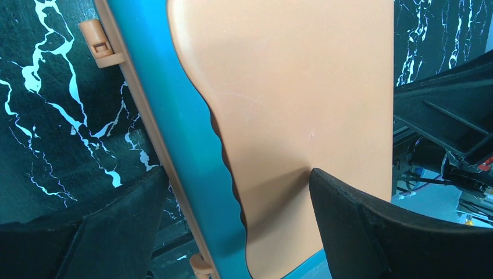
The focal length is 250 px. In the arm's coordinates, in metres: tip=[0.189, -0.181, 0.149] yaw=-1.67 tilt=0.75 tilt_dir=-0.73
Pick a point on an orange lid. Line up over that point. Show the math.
Orange lid: at (303, 88)
Where the gripper would land: (237, 171)
Offset right in the picture: about 0.026 m
Offset up in the picture: about 0.049 m
Picture right, in the arm's axes = (cos(yaw), sin(yaw)) = (cos(-1.67), sin(-1.67)) = (-0.099, -0.995)
Picture up, in the arm's axes = (-sin(yaw), cos(yaw)) = (0.995, -0.099)
Move = offset right * picture right + offset up * picture up = 0.026 * (-0.099, -0.995) + 0.049 * (0.995, -0.099) = (0.046, -0.031) m
New position = tip + move = (0.189, -0.181) + (0.046, -0.031) = (0.235, -0.212) m
Length of the move = sqrt(0.046^2 + (-0.031)^2) = 0.055 m
Lined up before moving (within 0.02 m)? 0.055 >= 0.02, so no
